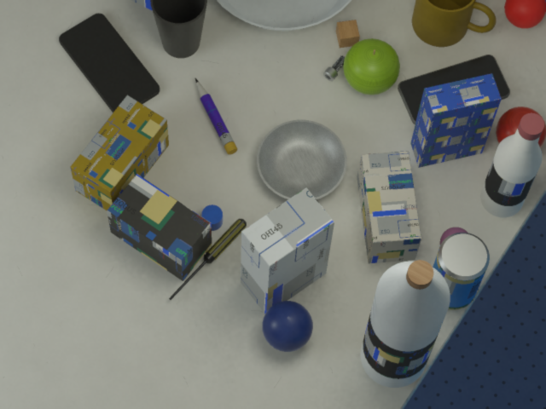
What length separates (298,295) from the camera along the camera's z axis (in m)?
2.069

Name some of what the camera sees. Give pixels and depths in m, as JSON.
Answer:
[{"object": "box", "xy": [388, 207], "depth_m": 2.039}]

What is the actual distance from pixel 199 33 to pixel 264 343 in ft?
1.472

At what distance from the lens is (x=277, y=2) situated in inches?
88.28

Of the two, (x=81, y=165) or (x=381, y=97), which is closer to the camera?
(x=81, y=165)

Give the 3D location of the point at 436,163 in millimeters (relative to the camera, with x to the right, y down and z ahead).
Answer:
(227, -58, 2148)

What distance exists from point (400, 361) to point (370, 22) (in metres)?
0.560

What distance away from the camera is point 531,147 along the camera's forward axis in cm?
195.2

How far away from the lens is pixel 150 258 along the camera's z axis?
207.9 centimetres

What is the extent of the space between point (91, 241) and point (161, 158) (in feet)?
0.506

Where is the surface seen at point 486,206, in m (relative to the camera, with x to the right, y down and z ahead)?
(0.293, 0.003, 2.116)

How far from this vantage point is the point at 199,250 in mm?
2050

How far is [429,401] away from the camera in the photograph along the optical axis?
9.791ft

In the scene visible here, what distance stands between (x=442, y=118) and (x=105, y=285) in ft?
1.638

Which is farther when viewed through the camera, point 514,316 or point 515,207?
point 514,316

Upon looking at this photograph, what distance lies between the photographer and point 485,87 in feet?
6.598

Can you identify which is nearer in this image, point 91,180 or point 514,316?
point 91,180

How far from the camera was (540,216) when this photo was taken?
3.145 metres
